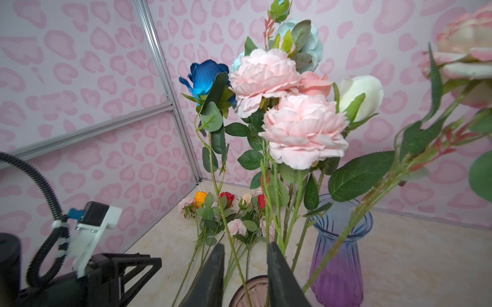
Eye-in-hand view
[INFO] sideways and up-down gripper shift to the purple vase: right 0.178m, down 0.268m
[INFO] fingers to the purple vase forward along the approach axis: 0.120m
